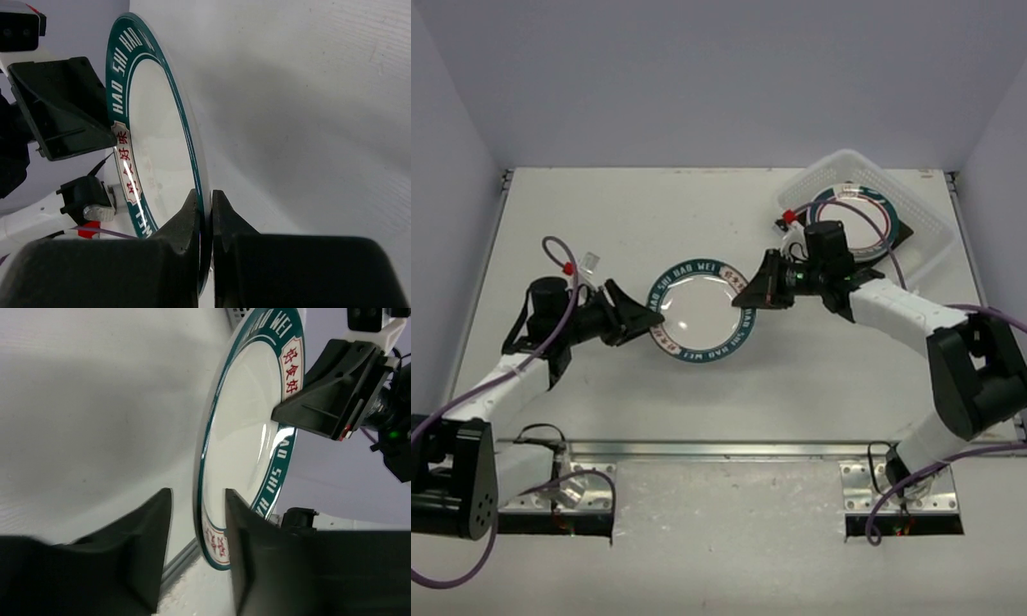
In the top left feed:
> I want to know how far the plate at pixel (x=157, y=128) is from the point at (x=317, y=85). Give it in inches.
5.8
> Nearer to camera: the point at (x=204, y=198), or the plate at pixel (x=157, y=128)?
point at (x=204, y=198)
> Guess how far the point at (x=93, y=154) is from the lens. Give it in inches.
30.0
> Check which of the point at (x=113, y=65) and the point at (x=393, y=105) is farther from the camera.
point at (x=113, y=65)
> Distance from camera: which is greater, the point at (x=317, y=85) or the point at (x=95, y=44)?
point at (x=95, y=44)
> I'd like the distance from the camera to the point at (x=242, y=129). Give it in inches.
12.2
